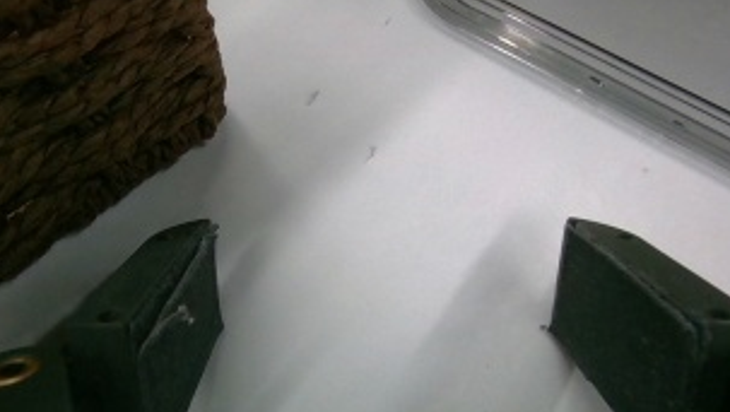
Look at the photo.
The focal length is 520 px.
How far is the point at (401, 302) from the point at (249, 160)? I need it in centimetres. 4.8 cm.
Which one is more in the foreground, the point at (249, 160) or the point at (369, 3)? The point at (249, 160).
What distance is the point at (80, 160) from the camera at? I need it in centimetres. 9.6 cm.
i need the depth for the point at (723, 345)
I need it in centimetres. 6.2 cm.
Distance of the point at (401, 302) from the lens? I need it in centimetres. 10.5 cm.
